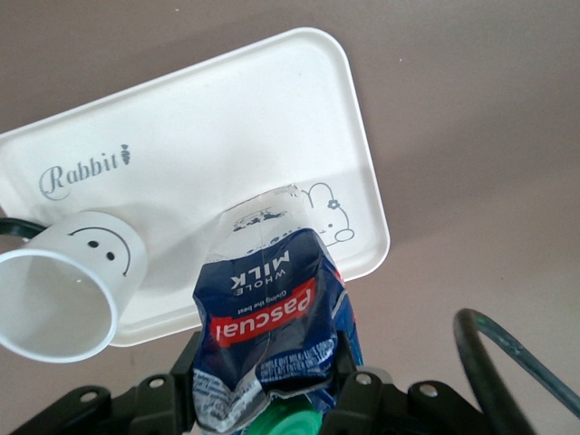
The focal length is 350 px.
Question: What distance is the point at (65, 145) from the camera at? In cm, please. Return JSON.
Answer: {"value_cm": 27.7}

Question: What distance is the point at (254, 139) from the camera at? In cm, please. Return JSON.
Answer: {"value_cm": 28.6}

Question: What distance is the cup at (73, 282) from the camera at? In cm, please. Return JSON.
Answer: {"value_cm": 29.5}

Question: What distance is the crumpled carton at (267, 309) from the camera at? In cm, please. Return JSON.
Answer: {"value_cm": 14.1}

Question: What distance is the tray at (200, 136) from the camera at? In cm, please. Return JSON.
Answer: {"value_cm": 28.2}

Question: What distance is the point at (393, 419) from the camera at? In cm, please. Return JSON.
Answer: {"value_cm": 10.3}

